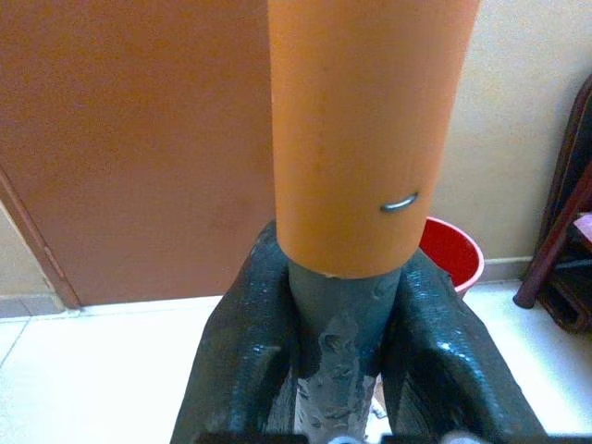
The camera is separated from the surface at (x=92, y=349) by 0.933 m.
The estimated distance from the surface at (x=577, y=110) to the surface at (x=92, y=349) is 1.241 m.
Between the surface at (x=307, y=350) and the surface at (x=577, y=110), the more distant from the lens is the surface at (x=577, y=110).
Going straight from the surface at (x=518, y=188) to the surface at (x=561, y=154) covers 0.118 m.
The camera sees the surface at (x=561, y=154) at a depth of 0.847 m.
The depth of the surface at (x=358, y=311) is 0.063 m.
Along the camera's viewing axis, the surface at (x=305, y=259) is 0.060 m out.
